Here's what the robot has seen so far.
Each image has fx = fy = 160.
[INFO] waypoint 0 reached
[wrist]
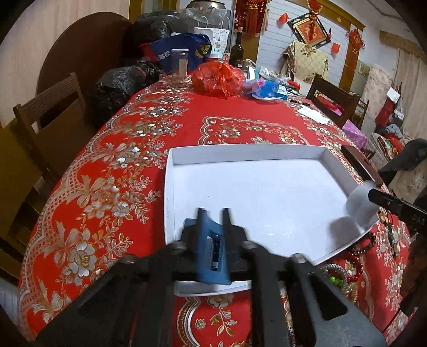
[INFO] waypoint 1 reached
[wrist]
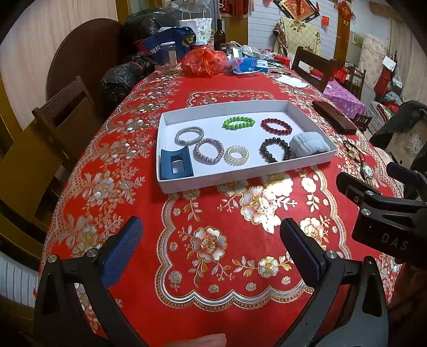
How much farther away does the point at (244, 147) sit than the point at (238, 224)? 0.083 m
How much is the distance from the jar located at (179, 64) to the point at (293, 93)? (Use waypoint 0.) 0.640 m
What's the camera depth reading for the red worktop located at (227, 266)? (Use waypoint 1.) 0.179 m
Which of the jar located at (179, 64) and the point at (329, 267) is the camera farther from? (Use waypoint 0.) the jar located at (179, 64)
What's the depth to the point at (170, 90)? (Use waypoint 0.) 0.594 m
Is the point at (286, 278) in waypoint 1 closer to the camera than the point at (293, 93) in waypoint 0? yes
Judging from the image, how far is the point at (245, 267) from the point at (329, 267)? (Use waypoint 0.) 0.173 m
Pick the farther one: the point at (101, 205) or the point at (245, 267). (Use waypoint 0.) the point at (101, 205)
